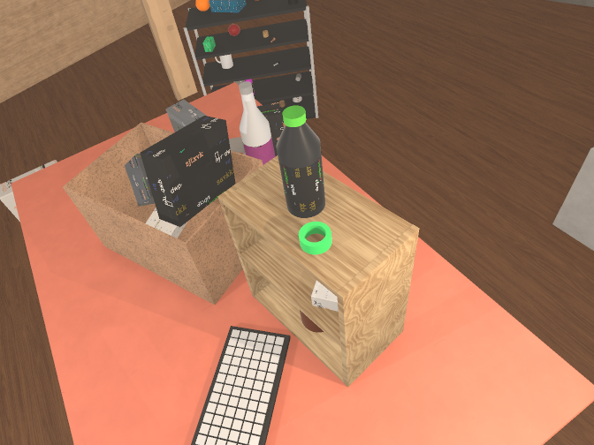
**Question:** The box at [189, 169] is how far from the camera?
**Answer:** 84.8 cm

**Question:** The bottle at [300, 165] and the spot at [407, 209]: which one is nearer to the camera?
**Answer:** the bottle at [300, 165]

**Question:** Work out how far the spot at [307, 188] is from the camera's viewpoint.
**Answer:** 62.7 cm

**Question:** In this picture, how far from the camera is the spot at [445, 245]?
**Answer:** 207.0 cm

**Question:** Determine whether the spot at [202, 432] or the spot at [122, 198] is closer to the camera.
**Answer:** the spot at [202, 432]

**Question:** Find the depth of the spot at [401, 171].
**Answer:** 243.1 cm

